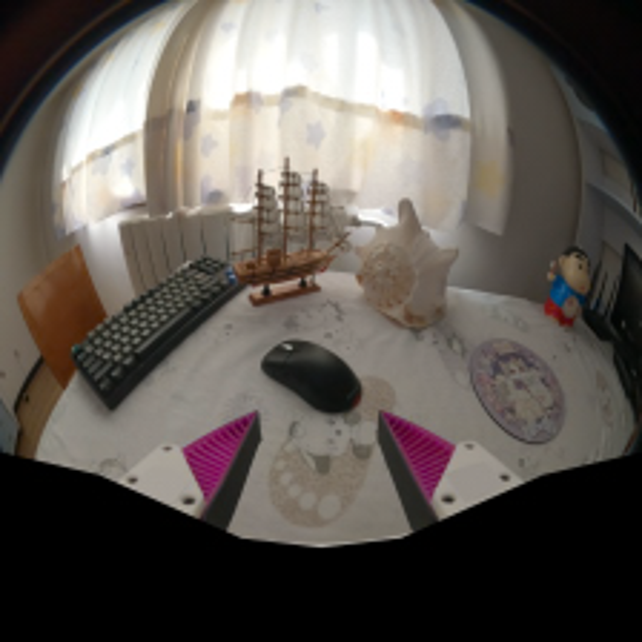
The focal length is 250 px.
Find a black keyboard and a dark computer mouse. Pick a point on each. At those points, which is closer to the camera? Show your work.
Black keyboard: at (116, 356), depth ≈ 23.8 cm
Dark computer mouse: at (310, 371), depth ≈ 26.7 cm
Comparison: 23.8 < 26.7
Answer: black keyboard
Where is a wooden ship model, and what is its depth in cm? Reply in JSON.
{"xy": [296, 216], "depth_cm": 36.9}
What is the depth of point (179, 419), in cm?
22.5
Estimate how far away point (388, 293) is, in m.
0.408
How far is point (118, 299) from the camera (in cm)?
101.9
